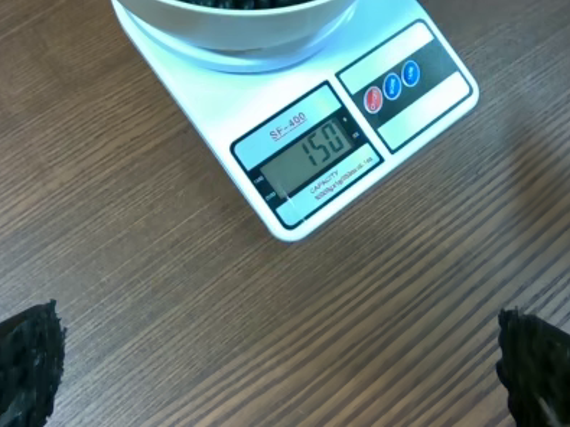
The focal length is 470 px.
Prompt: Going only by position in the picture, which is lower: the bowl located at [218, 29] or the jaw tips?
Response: the jaw tips

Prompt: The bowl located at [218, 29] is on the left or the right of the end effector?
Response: left

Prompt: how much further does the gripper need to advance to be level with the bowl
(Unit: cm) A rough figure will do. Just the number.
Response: 12

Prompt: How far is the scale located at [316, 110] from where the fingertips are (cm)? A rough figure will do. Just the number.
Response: 17

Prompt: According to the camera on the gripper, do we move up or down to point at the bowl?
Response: up

